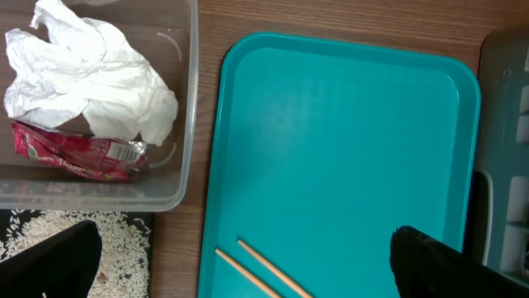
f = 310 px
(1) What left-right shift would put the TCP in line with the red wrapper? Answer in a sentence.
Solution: My estimate is 14.9 cm left.
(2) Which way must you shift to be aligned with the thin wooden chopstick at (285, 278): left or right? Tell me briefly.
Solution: Right, that's it.
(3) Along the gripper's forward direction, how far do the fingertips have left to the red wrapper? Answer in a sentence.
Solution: It's 19.5 cm.
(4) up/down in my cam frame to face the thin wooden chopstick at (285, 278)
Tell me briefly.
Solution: Should be down.
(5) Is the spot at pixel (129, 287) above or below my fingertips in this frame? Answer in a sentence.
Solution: In the frame, the spot at pixel (129, 287) is below the fingertips.
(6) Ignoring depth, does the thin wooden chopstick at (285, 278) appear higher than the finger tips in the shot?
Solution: No.
